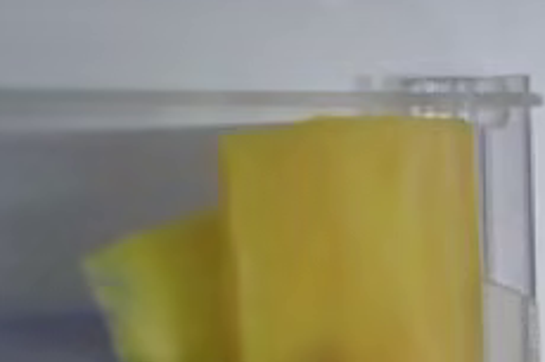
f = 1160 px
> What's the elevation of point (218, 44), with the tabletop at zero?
0.0 cm
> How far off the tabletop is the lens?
20.9 cm
